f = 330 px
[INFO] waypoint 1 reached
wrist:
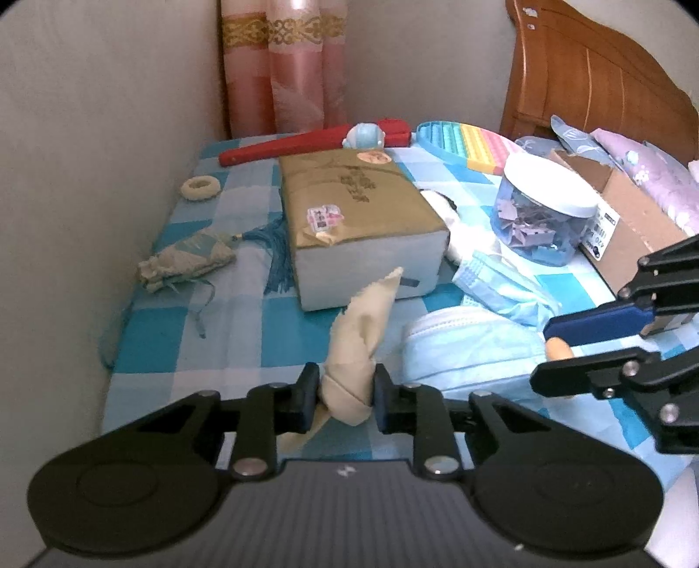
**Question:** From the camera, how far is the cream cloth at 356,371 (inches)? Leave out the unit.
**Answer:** 4.9

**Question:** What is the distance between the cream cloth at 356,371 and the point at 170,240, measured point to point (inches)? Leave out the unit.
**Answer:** 9.0

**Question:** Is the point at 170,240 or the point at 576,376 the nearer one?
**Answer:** point at 576,376

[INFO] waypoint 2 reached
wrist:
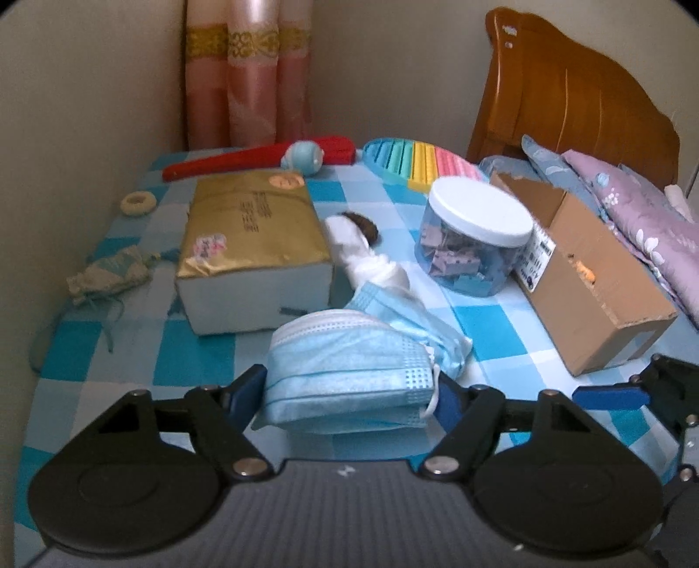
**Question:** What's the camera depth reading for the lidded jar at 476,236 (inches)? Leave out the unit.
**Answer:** 9.1

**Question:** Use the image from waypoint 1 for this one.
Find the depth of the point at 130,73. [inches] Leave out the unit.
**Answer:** 6.9

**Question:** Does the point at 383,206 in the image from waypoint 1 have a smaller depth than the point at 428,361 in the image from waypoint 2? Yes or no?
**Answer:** No

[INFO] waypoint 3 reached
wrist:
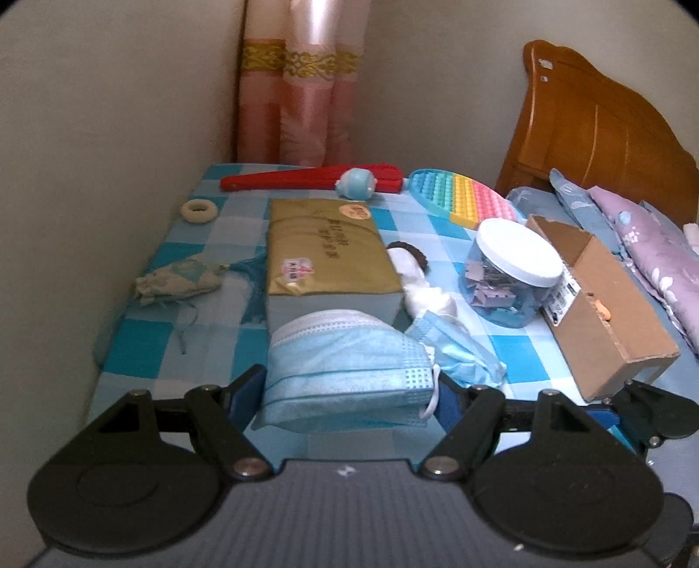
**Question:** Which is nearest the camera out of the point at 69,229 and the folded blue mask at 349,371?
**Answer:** folded blue mask at 349,371

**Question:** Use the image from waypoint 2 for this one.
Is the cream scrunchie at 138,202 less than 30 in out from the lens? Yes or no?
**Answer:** Yes

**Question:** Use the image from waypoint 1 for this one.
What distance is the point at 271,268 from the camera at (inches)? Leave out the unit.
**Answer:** 9.3

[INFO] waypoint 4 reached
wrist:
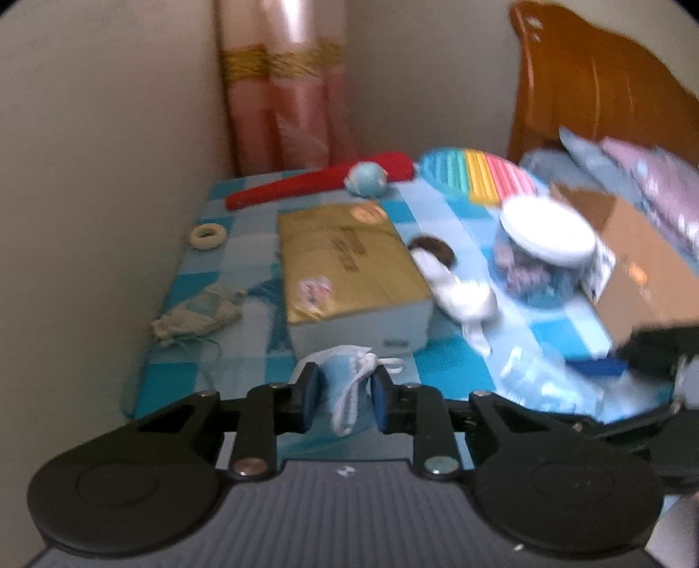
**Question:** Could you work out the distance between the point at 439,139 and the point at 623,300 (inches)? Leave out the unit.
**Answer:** 41.9

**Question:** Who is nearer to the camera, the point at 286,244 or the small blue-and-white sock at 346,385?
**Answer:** small blue-and-white sock at 346,385

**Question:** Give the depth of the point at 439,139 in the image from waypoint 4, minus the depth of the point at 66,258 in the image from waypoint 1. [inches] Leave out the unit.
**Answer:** 37.9

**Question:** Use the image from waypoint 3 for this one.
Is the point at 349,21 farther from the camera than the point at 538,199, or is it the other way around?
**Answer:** point at 538,199

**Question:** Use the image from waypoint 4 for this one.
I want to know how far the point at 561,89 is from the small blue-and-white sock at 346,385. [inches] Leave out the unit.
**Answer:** 49.8

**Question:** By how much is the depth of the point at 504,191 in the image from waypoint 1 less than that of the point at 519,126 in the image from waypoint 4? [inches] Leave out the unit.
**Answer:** 26.5

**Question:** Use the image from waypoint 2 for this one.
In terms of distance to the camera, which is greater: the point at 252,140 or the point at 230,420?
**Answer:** point at 252,140

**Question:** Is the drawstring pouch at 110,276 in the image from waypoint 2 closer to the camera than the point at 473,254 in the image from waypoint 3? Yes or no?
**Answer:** Yes

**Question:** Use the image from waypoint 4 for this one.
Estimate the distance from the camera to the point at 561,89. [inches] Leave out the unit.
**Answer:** 31.4

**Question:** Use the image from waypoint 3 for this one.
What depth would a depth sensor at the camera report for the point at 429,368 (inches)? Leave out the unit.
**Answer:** 4.8

